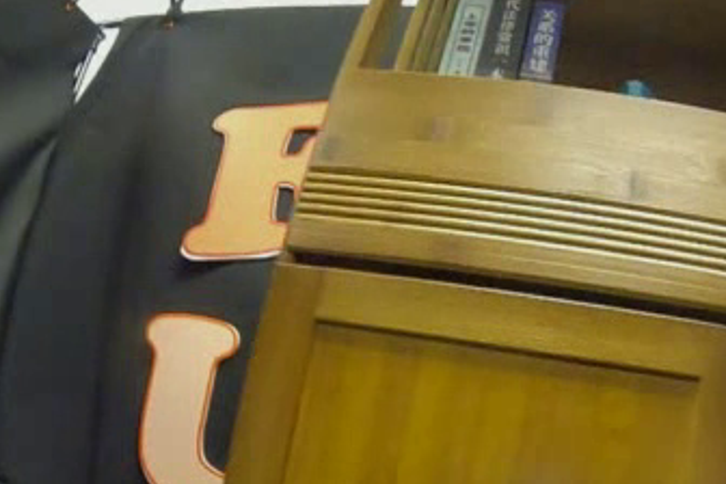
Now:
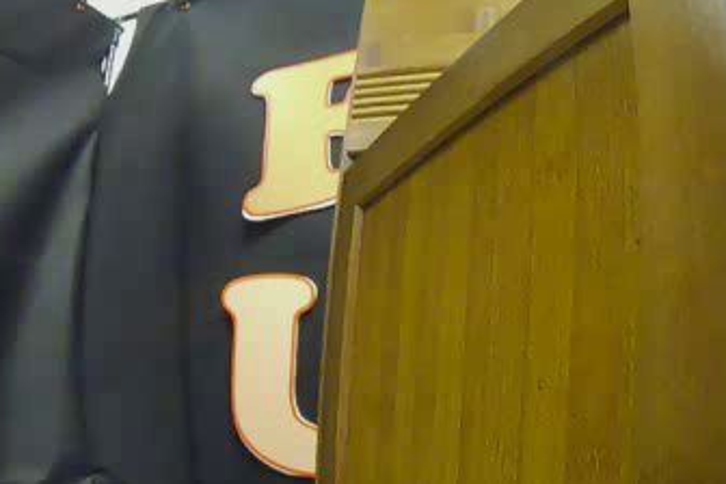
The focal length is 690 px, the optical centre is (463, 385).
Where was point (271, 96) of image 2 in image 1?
[230, 134]
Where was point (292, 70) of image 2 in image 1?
[256, 111]
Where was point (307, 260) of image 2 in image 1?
[237, 308]
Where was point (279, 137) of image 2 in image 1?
[230, 178]
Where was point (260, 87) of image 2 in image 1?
[222, 123]
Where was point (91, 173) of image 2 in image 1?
[42, 181]
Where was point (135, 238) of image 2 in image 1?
[72, 253]
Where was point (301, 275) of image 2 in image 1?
[227, 322]
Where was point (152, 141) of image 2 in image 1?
[107, 159]
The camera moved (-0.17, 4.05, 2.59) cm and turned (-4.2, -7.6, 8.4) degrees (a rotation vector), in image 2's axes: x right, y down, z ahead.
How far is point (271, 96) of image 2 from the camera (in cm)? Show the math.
In image 1: (230, 134)
Lens distortion: too large to triangulate
Estimated depth ~ 98.5 cm
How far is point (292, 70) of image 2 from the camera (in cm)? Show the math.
In image 1: (256, 111)
Lens distortion: too large to triangulate
Estimated depth ~ 97.6 cm
